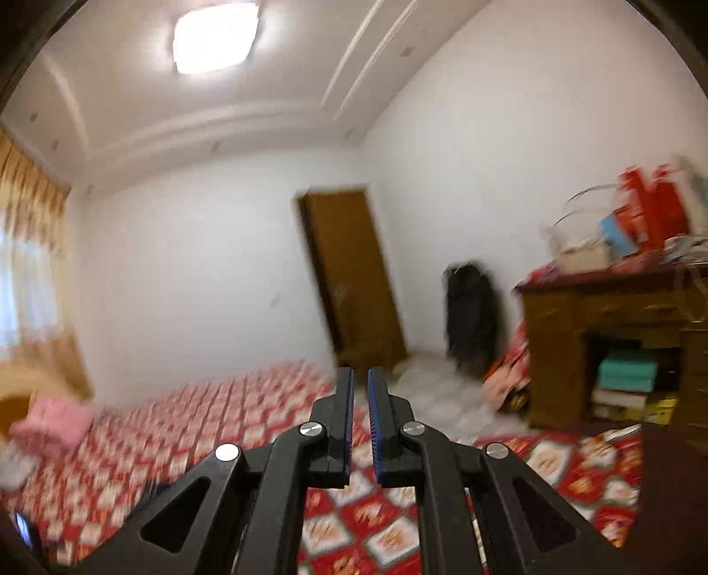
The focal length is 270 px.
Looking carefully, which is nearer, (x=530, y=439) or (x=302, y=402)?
(x=530, y=439)

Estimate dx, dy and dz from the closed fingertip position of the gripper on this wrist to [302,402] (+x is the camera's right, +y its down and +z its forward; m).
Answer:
(-0.217, 0.353, 0.883)

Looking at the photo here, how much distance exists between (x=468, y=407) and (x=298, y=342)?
169.0 cm

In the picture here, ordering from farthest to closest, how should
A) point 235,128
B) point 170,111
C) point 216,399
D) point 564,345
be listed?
point 235,128 > point 170,111 > point 216,399 > point 564,345

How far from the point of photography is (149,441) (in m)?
0.798

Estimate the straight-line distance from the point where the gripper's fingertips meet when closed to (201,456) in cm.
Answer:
86.5

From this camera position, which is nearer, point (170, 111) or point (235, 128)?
point (170, 111)

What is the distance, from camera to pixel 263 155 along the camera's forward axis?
8.364ft

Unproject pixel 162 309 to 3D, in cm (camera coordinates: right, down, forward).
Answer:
(-177.2, 5.1, 202.4)

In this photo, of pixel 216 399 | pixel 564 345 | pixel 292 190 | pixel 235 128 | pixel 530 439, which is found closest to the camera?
pixel 530 439

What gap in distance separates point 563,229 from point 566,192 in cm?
21.6

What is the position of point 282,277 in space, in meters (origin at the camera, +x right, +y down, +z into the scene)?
(-0.736, -0.268, 2.609)

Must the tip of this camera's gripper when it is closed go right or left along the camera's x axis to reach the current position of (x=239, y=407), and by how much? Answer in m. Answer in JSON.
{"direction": "left", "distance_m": 0.531}

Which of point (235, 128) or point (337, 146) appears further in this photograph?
point (337, 146)

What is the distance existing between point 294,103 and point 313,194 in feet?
3.283

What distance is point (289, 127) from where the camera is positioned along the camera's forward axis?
7.789 feet

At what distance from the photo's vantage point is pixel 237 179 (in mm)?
2431

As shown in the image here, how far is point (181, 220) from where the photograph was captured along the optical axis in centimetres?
216.0

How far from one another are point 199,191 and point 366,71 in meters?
1.975

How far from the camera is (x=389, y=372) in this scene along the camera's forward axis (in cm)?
273.4

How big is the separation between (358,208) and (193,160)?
1.924 m

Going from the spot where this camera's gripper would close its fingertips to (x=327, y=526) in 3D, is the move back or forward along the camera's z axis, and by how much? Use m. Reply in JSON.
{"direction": "forward", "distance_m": 0.242}

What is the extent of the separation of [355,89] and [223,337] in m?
2.653

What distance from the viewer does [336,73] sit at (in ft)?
5.788

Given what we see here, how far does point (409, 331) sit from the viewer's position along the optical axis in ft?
9.941

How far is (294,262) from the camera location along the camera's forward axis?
2.674m

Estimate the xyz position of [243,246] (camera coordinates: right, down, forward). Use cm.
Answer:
(-110.5, -56.2, 244.6)
